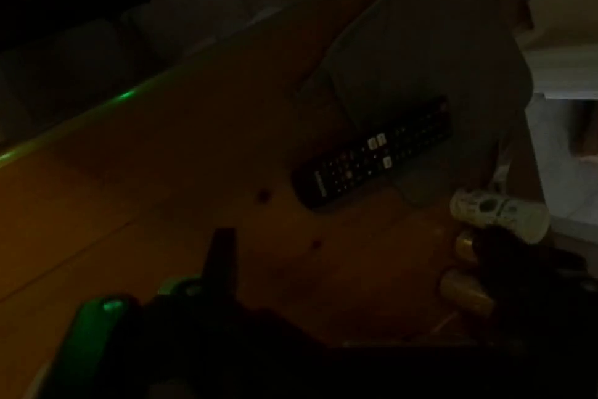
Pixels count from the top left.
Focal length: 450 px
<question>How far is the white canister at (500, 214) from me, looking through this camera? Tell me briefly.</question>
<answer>From the viewpoint of this photo, the white canister at (500, 214) is 445 millimeters away.</answer>
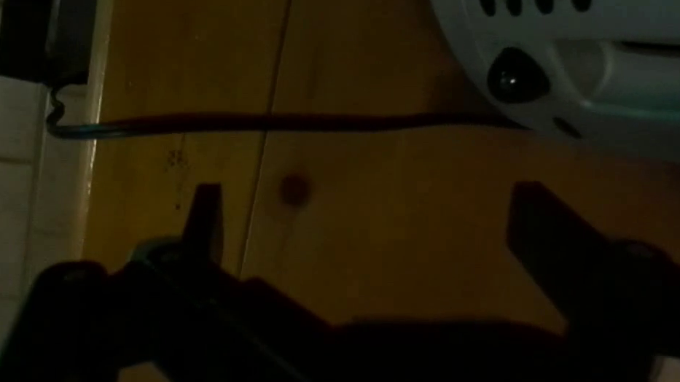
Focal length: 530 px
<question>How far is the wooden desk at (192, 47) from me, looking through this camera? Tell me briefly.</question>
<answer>From the viewpoint of this photo, the wooden desk at (192, 47) is 250 millimeters away.</answer>
